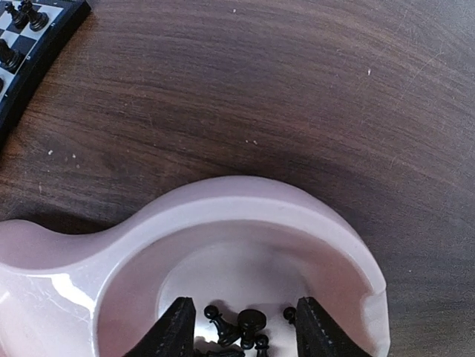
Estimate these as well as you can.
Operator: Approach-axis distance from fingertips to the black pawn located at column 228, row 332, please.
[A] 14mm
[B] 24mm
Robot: A
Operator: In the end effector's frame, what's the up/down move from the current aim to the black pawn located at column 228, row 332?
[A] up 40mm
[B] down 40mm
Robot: B
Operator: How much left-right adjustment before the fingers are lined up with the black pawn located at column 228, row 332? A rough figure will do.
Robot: Left 9mm
